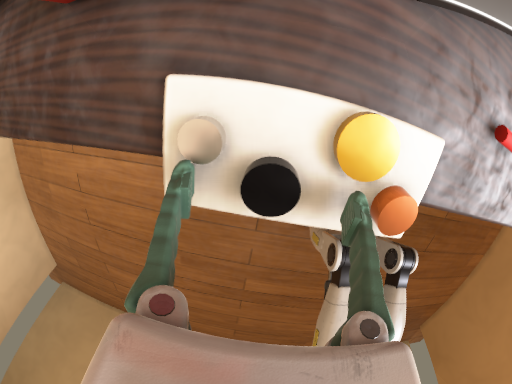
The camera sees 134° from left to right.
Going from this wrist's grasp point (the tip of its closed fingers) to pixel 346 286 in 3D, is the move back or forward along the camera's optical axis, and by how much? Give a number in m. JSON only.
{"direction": "forward", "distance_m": 0.348}

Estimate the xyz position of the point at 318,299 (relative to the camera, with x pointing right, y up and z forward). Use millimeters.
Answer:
(463, -796, 1447)

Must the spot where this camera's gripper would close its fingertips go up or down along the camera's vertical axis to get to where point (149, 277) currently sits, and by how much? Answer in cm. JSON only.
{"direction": "down", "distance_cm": 3.3}

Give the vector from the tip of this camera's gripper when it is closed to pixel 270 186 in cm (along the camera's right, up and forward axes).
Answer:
(-0.1, 0.4, -0.7)

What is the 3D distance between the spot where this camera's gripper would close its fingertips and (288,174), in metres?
0.022

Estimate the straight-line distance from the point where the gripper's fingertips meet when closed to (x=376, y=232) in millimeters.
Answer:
124

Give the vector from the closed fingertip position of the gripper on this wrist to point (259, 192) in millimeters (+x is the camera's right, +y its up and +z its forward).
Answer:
(-10, 0, -4)

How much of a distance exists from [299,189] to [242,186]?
45 mm

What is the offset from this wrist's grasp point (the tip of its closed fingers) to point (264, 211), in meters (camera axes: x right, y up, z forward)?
(-0.006, -0.016, 0.004)

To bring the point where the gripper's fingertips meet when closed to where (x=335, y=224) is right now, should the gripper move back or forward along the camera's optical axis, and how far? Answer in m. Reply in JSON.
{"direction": "forward", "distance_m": 0.025}

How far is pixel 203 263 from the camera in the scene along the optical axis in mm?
1336

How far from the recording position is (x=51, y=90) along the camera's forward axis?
0.159m

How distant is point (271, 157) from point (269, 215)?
0.158 ft

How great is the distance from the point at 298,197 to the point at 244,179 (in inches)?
1.77

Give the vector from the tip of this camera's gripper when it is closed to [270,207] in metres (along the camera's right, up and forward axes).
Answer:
(-0.001, -0.013, 0.002)

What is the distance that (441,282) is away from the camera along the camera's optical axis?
135.1 centimetres

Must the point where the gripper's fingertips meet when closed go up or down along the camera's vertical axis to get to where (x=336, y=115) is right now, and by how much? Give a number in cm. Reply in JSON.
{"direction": "up", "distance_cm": 5.9}

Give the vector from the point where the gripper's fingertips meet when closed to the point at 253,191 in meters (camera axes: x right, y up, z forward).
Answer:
(-0.015, 0.000, -0.004)

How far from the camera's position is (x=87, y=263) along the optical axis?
155.9 centimetres

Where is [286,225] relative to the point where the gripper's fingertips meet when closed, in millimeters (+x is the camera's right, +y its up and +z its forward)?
(148, -176, 963)
